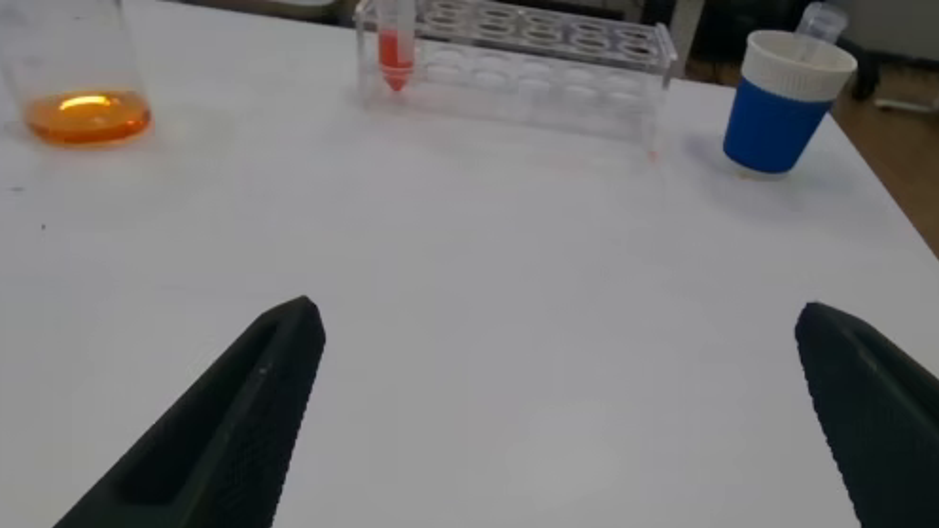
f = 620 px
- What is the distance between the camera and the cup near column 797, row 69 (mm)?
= 417
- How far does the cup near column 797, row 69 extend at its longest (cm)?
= 10.3
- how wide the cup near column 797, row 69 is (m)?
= 0.065
